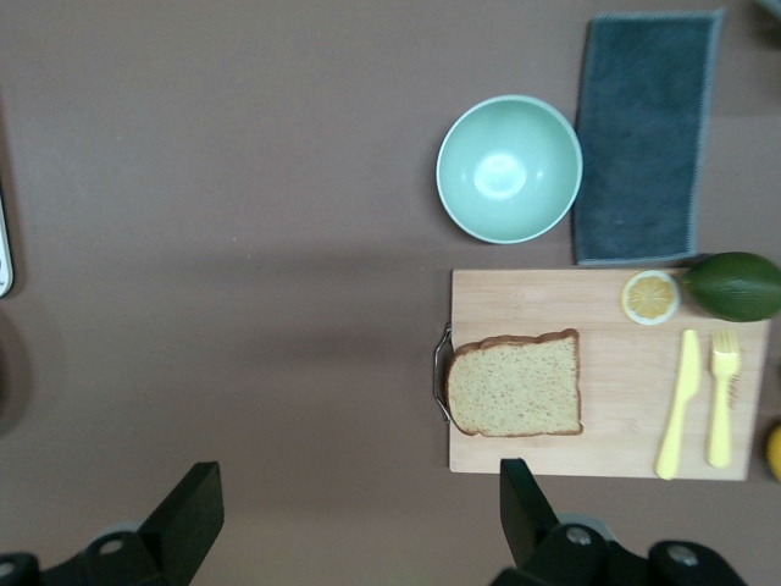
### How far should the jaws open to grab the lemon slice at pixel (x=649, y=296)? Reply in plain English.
The width across the lemon slice at pixel (x=649, y=296) works out to 0.058 metres.

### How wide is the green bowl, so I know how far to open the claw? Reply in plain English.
Side to side, the width of the green bowl is about 0.133 metres.

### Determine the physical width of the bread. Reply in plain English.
The bread measures 0.139 metres across.

